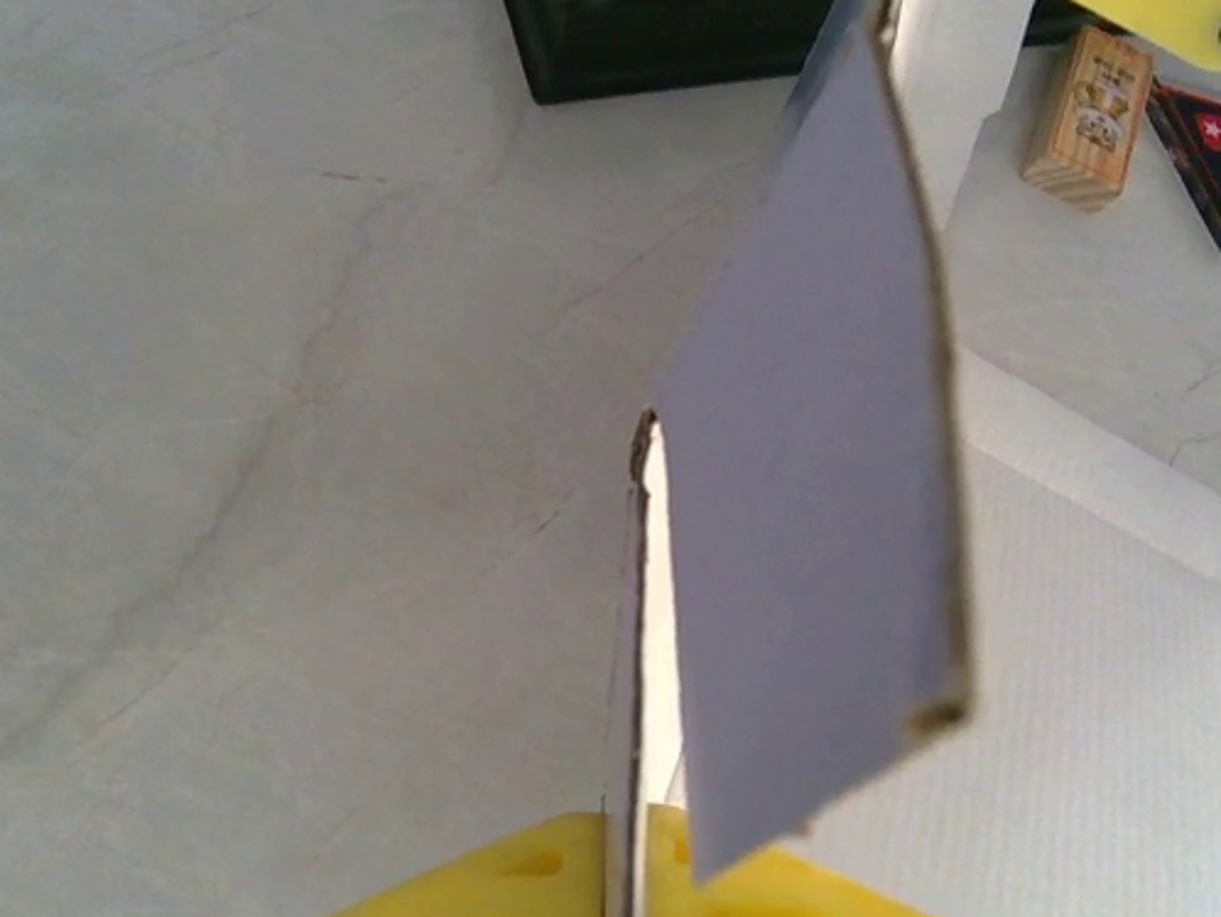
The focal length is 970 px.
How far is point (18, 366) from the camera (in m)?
0.242
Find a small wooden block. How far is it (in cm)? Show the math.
Position in the image: (1092, 118)
Endpoints: (1044, 103), (1135, 134)
Size in the image = √((1135 - 1044)² + (134 - 103)²) = 96 px
Actual size ≈ 3.2 cm
Depth = focal length · actual size / size in the image = 970 · 3.2 / 96 = 32.3 cm
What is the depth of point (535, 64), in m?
0.288
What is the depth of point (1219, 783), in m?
0.278
